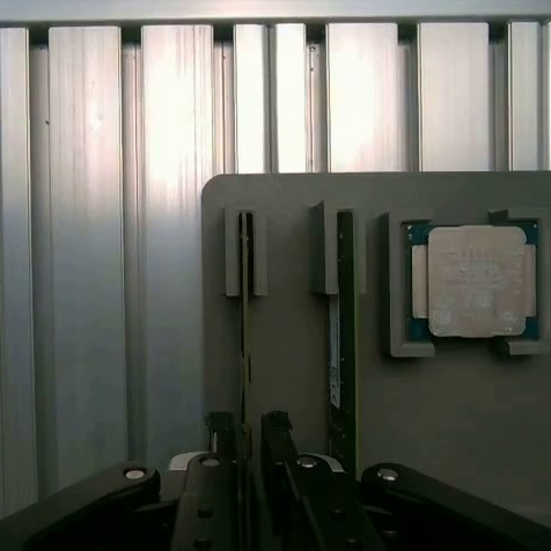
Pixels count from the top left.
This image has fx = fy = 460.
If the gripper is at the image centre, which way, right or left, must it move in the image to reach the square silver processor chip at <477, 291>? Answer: Right
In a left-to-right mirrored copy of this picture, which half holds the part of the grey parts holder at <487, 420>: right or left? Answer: Left
